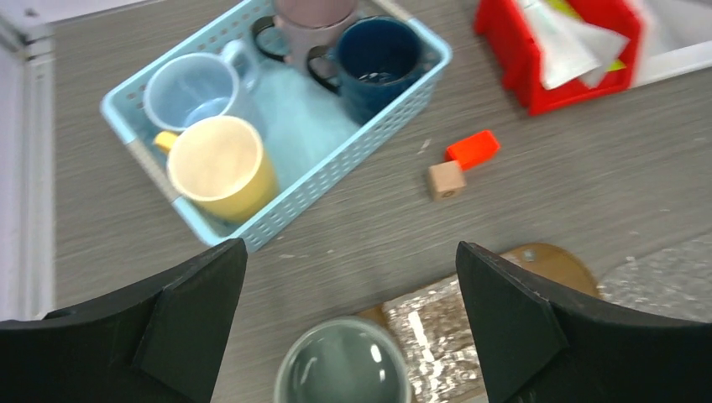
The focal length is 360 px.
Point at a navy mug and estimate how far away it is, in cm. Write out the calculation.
Location: (374, 54)
Opposite edges: (331, 91), (409, 27)
Apparent size = √((409 - 331)² + (91 - 27)²) = 101 px
Actual size ≈ 10.7 cm
Depth = focal length × actual size / apparent size = 360 × 10.7 / 101 = 38.1 cm
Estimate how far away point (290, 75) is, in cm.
45.3
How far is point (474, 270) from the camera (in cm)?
12.6
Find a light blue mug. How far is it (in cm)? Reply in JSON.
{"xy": [201, 86], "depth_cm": 38.6}
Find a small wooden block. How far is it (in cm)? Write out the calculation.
Location: (446, 176)
Opposite edges: (429, 184), (463, 176)
Apparent size = √((463 - 429)² + (184 - 176)²) = 35 px
Actual size ≈ 3.6 cm
Depth = focal length × actual size / apparent size = 360 × 3.6 / 35 = 37.0 cm
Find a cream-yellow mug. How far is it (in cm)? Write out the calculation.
Location: (218, 167)
Opposite edges: (175, 188), (264, 150)
Apparent size = √((264 - 175)² + (188 - 150)²) = 97 px
Actual size ≈ 7.9 cm
Depth = focal length × actual size / apparent size = 360 × 7.9 / 97 = 29.3 cm
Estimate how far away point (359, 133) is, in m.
0.332
